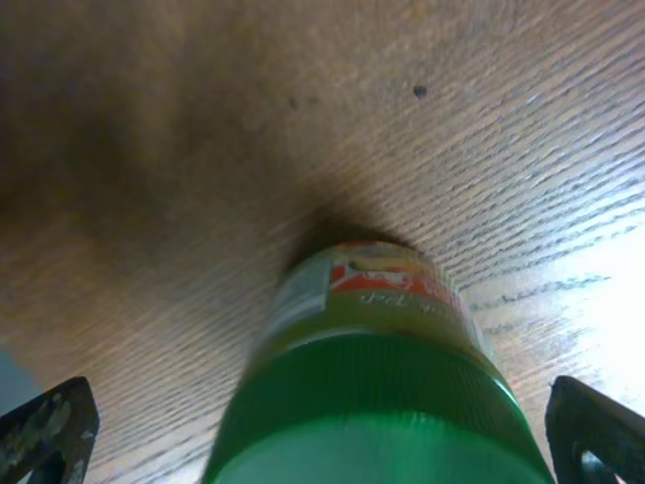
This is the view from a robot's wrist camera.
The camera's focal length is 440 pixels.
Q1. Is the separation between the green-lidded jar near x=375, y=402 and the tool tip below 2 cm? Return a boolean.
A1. False

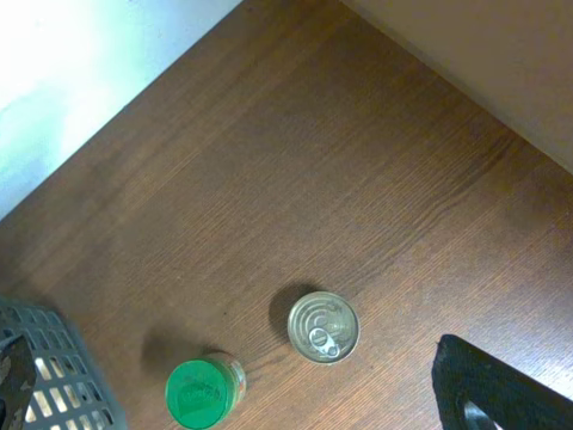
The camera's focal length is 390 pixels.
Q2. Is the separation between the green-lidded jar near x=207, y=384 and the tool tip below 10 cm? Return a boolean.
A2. False

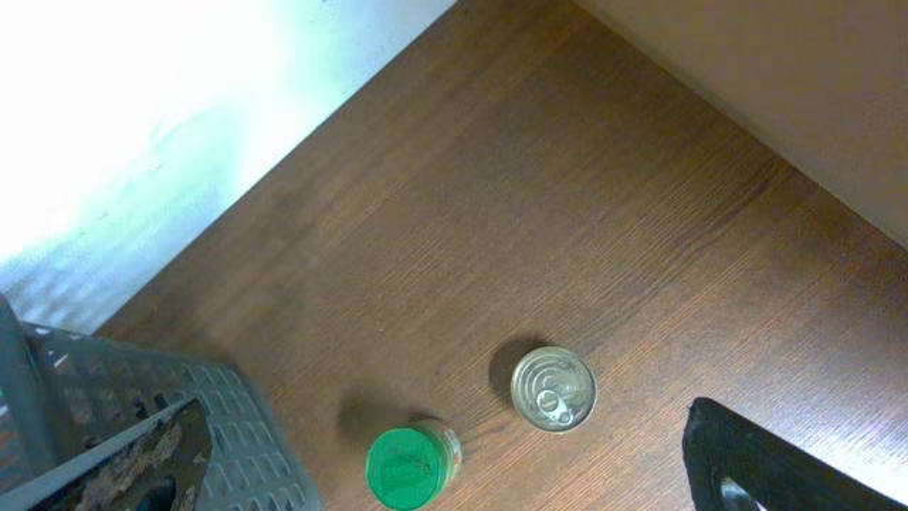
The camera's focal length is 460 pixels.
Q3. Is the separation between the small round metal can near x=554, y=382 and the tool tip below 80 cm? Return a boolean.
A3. True

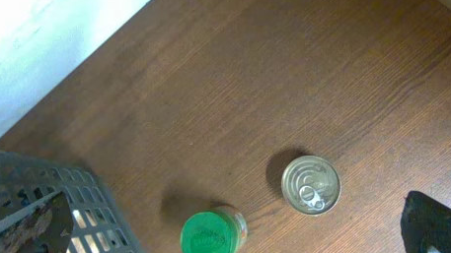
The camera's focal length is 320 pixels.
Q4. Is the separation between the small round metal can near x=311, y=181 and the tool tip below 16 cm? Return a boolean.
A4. False

